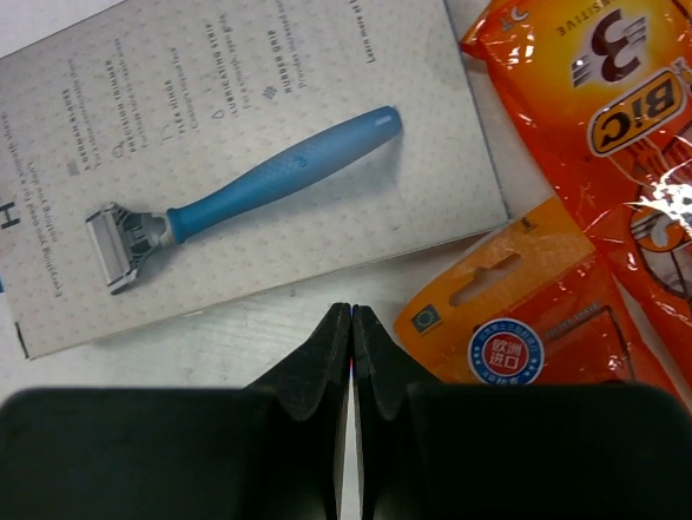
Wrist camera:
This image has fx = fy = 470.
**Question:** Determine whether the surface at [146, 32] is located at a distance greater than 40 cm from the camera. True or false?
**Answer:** False

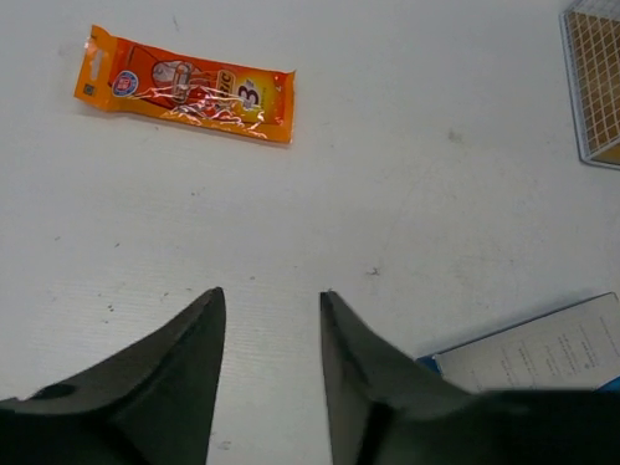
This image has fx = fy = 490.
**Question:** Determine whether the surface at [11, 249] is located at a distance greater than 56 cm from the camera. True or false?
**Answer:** False

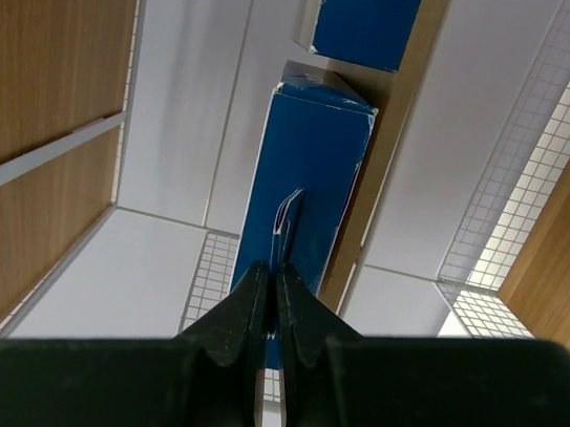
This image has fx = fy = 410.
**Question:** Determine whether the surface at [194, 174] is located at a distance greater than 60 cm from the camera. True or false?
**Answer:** False

